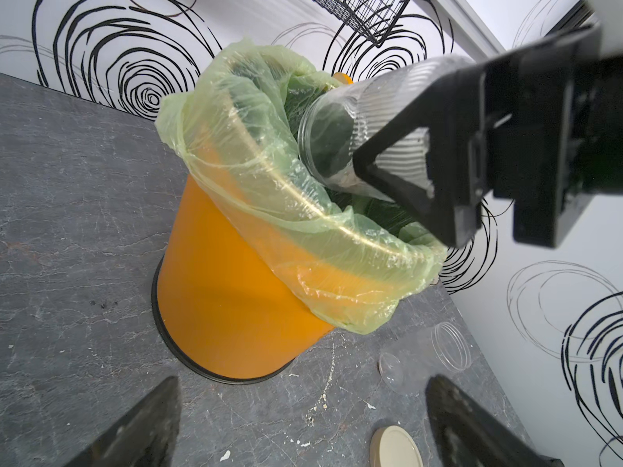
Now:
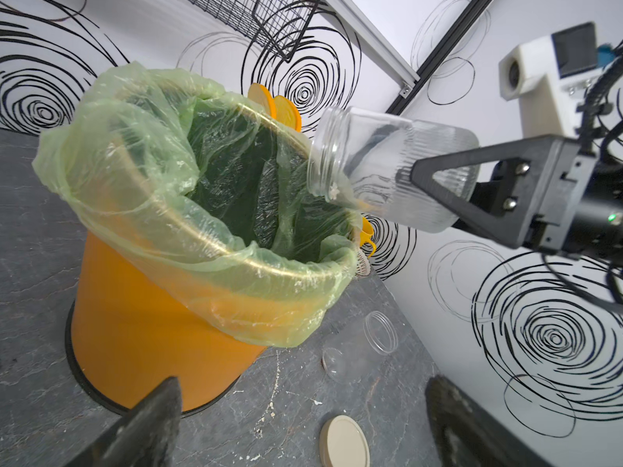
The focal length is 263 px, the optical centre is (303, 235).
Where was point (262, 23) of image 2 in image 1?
[353, 10]
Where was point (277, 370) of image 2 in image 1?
[332, 363]
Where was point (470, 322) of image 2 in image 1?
[559, 359]
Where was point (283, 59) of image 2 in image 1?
[367, 50]
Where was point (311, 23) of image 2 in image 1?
[404, 11]
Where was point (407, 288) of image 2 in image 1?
[479, 307]
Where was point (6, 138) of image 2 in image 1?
[124, 119]
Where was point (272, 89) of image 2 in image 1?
[353, 79]
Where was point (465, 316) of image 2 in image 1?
[553, 351]
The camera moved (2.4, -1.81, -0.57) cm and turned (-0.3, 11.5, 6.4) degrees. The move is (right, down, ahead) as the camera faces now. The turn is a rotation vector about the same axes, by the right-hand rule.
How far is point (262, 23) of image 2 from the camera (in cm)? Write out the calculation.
Match in image 1: (353, 10)
Lens distortion: small, but non-square pixels can throw off triangulation
Estimated depth ≈ 49.8 cm
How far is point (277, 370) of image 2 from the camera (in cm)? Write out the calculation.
Match in image 1: (332, 363)
Lens distortion: small, but non-square pixels can throw off triangulation
Estimated depth ≈ 41.3 cm
